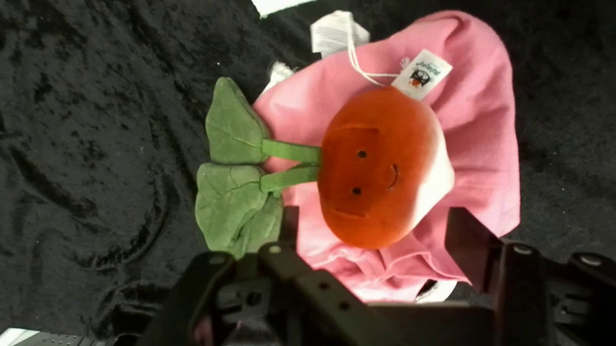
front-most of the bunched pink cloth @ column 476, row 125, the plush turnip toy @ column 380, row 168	the plush turnip toy
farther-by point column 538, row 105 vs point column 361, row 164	69 millimeters
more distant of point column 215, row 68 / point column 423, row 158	point column 215, row 68
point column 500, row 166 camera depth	210 millimeters
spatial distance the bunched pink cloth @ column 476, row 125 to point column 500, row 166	30 millimeters
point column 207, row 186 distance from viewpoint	240 millimeters
